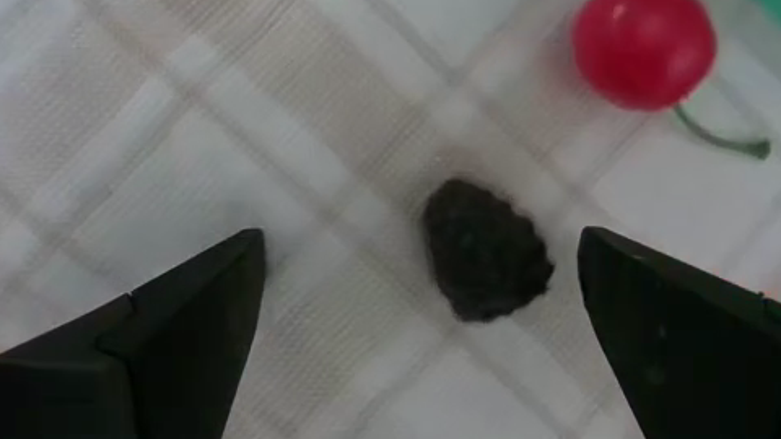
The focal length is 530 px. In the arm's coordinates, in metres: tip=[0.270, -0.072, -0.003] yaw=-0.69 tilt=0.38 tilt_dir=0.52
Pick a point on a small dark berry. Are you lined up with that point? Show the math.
Small dark berry: at (487, 249)
Where the gripper would land: (408, 251)
Gap right in the picture ≈ 0.011 m
Gap up in the picture ≈ 0.003 m
Picture right, in the arm's axes = (cos(yaw), sin(yaw)) = (cos(-0.69), sin(-0.69)) = (0.771, -0.637)
Picture up, in the arm's axes = (-sin(yaw), cos(yaw)) = (0.637, 0.771)
Move = gap right * picture right + gap up * picture up = 0.011 * (0.771, -0.637) + 0.003 * (0.637, 0.771) = (0.010, -0.005) m
Target = tip + move = (0.270, -0.072) + (0.010, -0.005) = (0.280, -0.077) m
Distance to move = sqrt(0.010^2 + (-0.005)^2) = 0.011 m
Lined up (within 0.02 m)? 0.011 < 0.02, so yes
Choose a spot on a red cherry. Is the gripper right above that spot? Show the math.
Red cherry: at (646, 41)
Where the gripper would land: (408, 251)
Gap right in the picture ≈ 0.039 m
Gap up in the picture ≈ 0.040 m
Picture right, in the arm's axes = (cos(yaw), sin(yaw)) = (cos(-0.69), sin(-0.69)) = (0.771, -0.637)
Picture up, in the arm's axes = (-sin(yaw), cos(yaw)) = (0.637, 0.771)
Move = gap right * picture right + gap up * picture up = 0.039 * (0.771, -0.637) + 0.040 * (0.637, 0.771) = (0.056, 0.006) m
Target = tip + move = (0.270, -0.072) + (0.056, 0.006) = (0.326, -0.066) m
Distance to move = sqrt(0.056^2 + 0.006^2) = 0.056 m
Lined up (within 0.02 m)? 0.056 >= 0.02, so no
